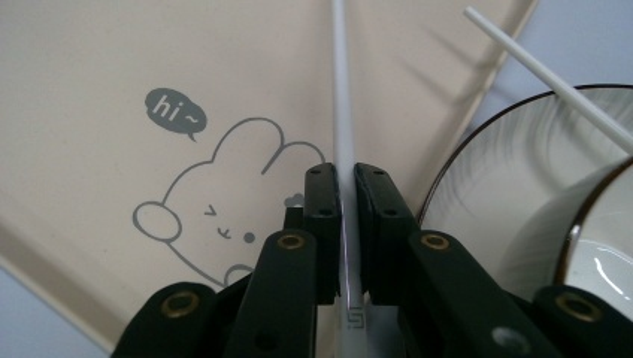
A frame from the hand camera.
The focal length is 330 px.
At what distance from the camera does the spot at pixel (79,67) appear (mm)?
154 mm
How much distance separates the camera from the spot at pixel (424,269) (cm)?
6.2 cm
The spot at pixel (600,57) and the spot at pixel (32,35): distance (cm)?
29.0 cm
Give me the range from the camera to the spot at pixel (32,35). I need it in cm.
15.8 cm
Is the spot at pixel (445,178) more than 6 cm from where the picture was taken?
Yes
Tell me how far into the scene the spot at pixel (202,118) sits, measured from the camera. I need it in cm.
14.9 cm
